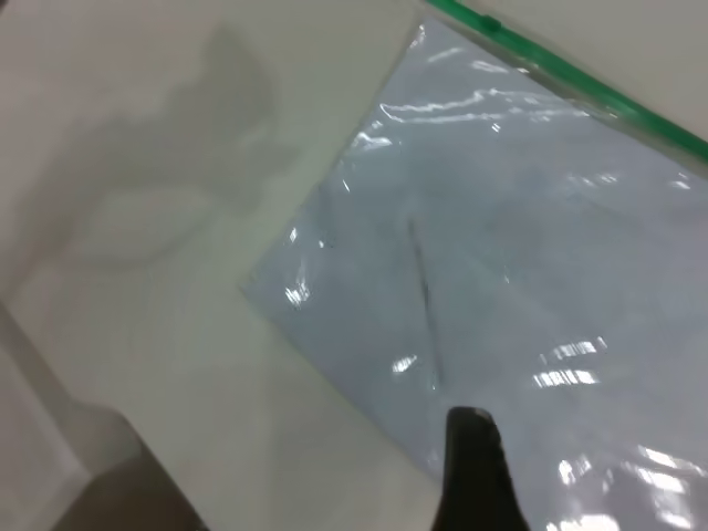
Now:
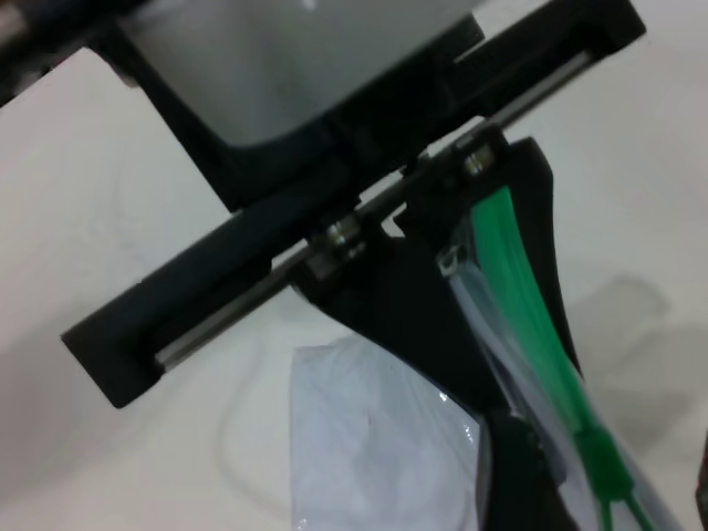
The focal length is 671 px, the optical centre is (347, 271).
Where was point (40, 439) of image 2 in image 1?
[125, 274]
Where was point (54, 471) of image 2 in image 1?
[146, 289]
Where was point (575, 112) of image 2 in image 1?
out of view
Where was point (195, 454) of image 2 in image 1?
[250, 238]
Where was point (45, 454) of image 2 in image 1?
[134, 281]
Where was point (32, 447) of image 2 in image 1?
[121, 281]
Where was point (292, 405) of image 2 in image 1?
[311, 182]
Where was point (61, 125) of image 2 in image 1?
[41, 51]
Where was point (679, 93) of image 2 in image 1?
out of view
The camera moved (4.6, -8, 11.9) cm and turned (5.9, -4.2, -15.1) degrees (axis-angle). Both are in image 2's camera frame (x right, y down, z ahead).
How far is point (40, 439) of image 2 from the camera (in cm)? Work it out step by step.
Same point in image 1: (125, 274)
Lens distortion: small
With the camera's turn undone = (125, 274) rotated by (-5.9, 4.2, 15.1) degrees = (175, 291)
Parallax in y = 291 - 439 = -148 px
Pixels from centre = 291 - 271 = 20 px
Depth = (focal length · move down - pixels from centre · move ahead) / parallax = (671 · (-8) - 20 · 11.9) / (-148) = (-5368 - 238) / (-148) = -5606 / (-148) = 37.9 cm
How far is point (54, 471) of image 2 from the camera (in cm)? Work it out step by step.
Same point in image 1: (146, 289)
Lens distortion: small
With the camera's turn undone = (146, 289) rotated by (-5.9, 4.2, 15.1) degrees = (191, 311)
Parallax in y = 311 - 471 = -160 px
Pixels from centre = 311 - 271 = 40 px
Depth = (focal length · move down - pixels from centre · move ahead) / parallax = (671 · (-8) - 40 · 11.9) / (-160) = (-5368 - 476) / (-160) = -5844 / (-160) = 36.5 cm
